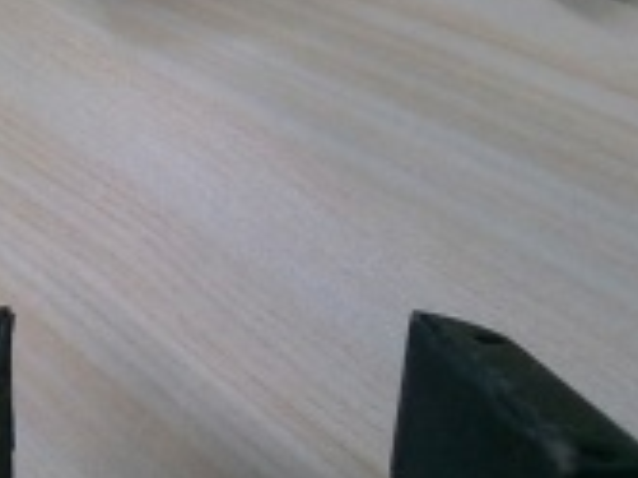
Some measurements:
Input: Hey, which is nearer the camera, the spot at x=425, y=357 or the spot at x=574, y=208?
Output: The spot at x=425, y=357
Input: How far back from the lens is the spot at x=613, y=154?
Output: 6.0 inches
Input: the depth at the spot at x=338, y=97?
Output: 6.3 inches
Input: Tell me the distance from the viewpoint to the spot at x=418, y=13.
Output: 6.7 inches
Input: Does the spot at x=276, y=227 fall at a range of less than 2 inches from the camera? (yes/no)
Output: No
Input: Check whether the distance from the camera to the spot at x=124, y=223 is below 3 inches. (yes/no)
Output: No
